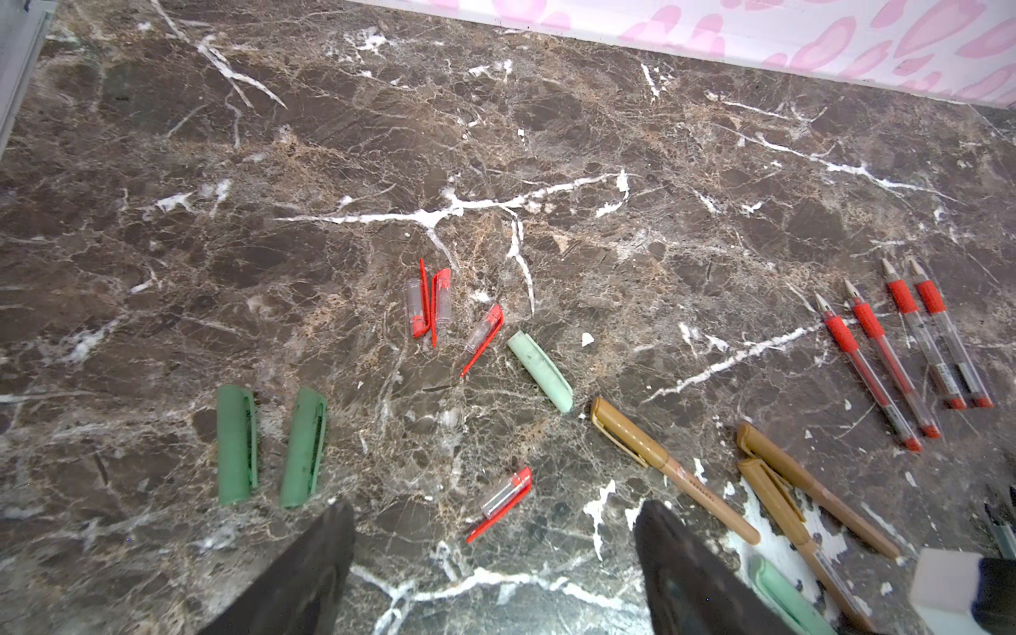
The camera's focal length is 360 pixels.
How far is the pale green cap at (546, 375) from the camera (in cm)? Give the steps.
True span ≈ 5.8 cm
Opposite edges: (514, 334), (572, 407)
Span in the image = √((572 - 514)² + (407 - 334)²) = 93 px
Depth = focal length · true span / span in the image = 360 · 5.8 / 93 = 22.5 cm
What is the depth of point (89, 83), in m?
0.24
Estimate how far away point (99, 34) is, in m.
0.25
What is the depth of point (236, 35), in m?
0.28
